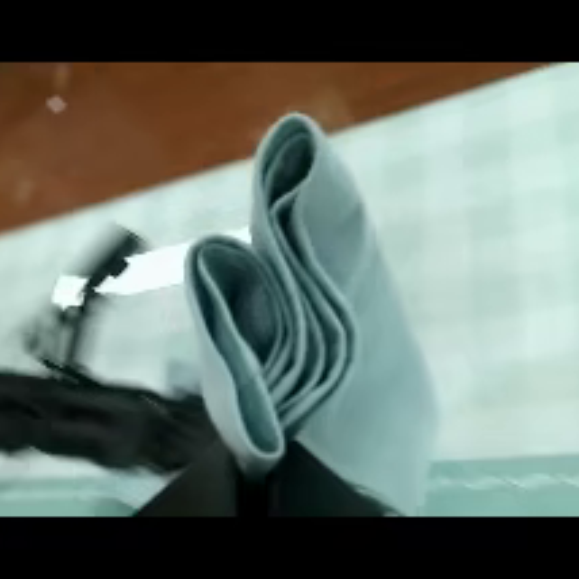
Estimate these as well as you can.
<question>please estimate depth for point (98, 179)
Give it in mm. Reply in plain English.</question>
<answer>Estimated at 1823 millimetres.</answer>
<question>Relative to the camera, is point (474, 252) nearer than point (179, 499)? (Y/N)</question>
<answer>N</answer>
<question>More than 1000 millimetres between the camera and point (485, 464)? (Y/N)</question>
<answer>N</answer>
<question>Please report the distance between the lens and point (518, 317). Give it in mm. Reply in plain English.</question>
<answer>It's about 500 millimetres away.</answer>
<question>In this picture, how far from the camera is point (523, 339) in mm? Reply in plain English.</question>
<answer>It's about 490 millimetres away.</answer>
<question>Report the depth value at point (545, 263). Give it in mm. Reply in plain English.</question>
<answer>Estimated at 513 millimetres.</answer>
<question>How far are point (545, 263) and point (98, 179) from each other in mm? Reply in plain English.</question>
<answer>Around 1548 millimetres, point to point.</answer>
